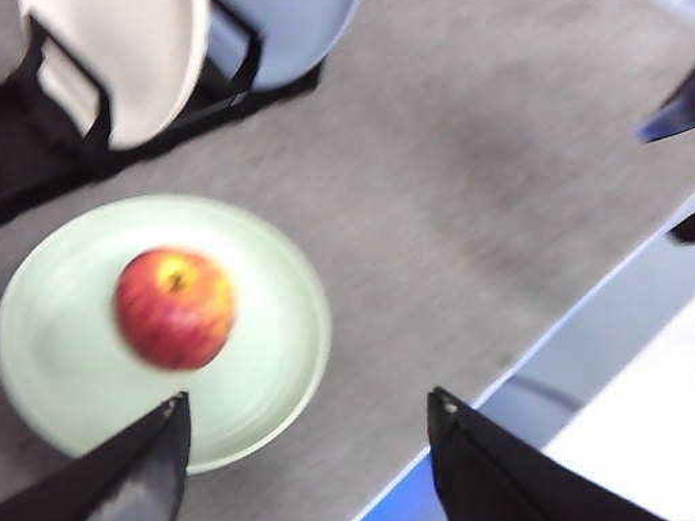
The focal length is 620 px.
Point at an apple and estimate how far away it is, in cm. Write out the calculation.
Position in the image: (175, 308)
Edges: (114, 296), (234, 320)
Apparent size = sqrt((234 - 114)^2 + (320 - 296)^2) = 122 px
True size: about 7.1 cm
Distance from the camera = focal length * true size / apparent size = 620 * 7.1 / 122 = 36.1 cm
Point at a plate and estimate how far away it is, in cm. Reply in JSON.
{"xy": [53, 366], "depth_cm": 38.1}
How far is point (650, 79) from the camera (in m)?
0.668
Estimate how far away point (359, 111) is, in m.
0.563
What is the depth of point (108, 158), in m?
0.462
